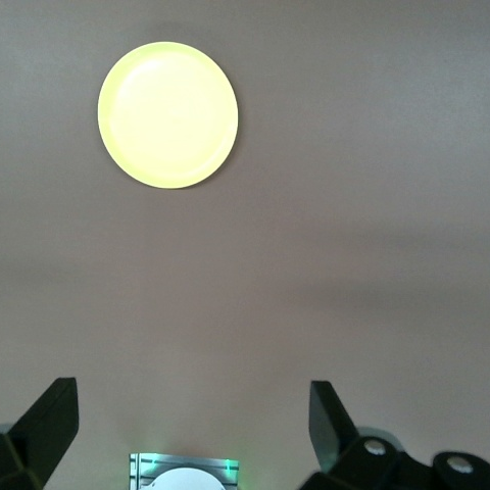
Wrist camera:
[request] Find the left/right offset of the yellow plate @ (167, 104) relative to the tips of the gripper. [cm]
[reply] 6.1 left
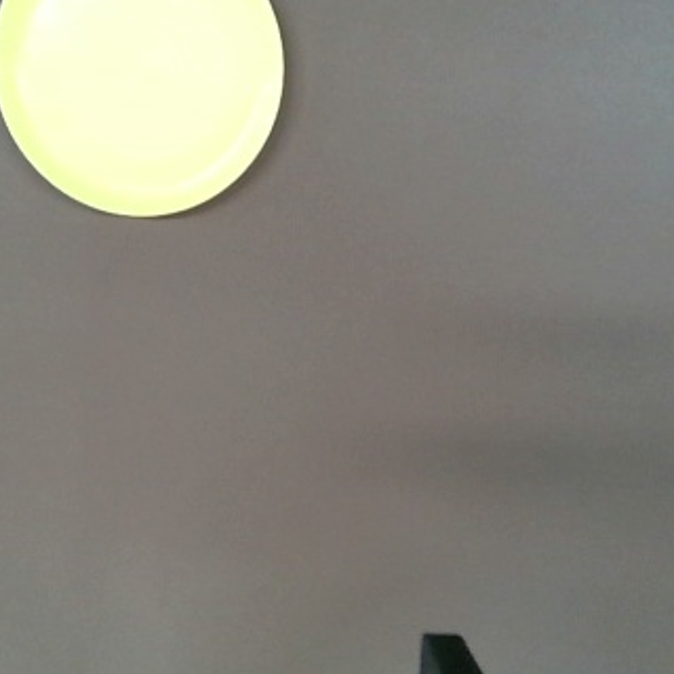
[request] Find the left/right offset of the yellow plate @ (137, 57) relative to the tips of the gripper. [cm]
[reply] 5.4 left
